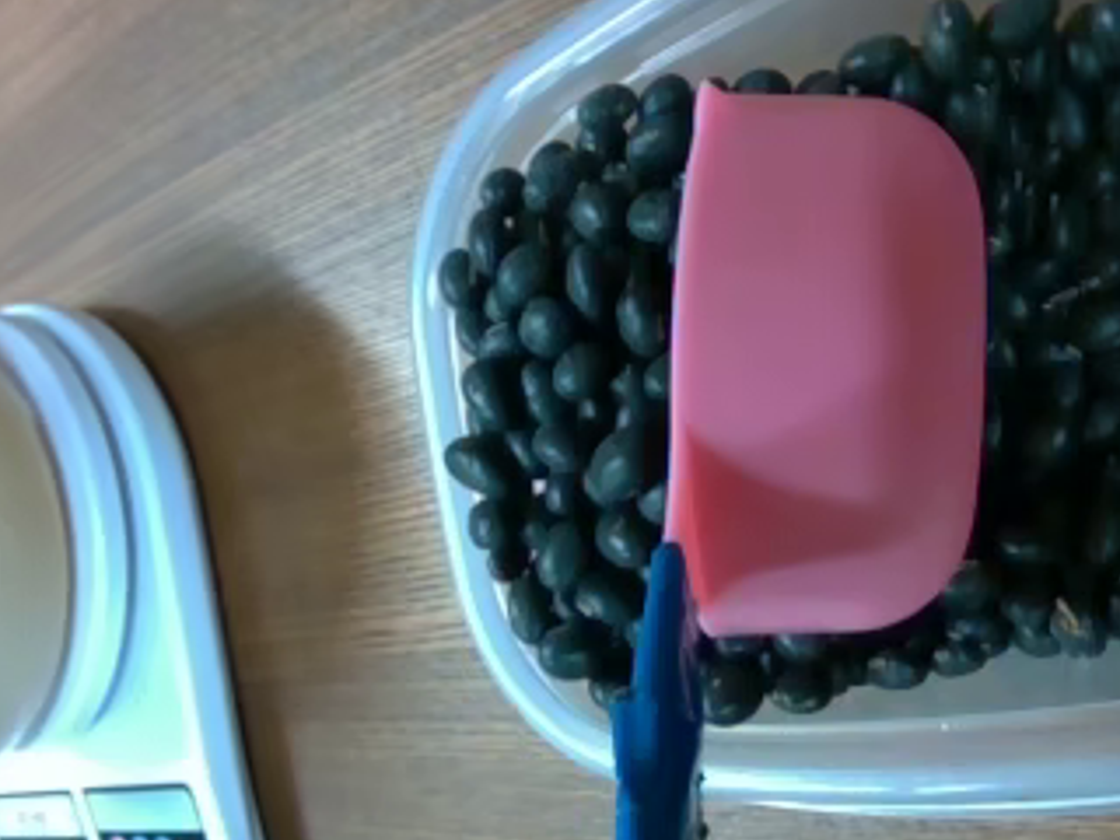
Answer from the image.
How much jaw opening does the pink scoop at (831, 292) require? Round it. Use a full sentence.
To grasp the pink scoop at (831, 292), the gripper must open about 4 centimetres.

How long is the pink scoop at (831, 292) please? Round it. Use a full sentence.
In the real world, the longest dimension of the pink scoop at (831, 292) is about 6 centimetres.

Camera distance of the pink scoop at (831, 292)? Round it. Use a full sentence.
The estimated depth of the pink scoop at (831, 292) from the camera is 13 centimetres.

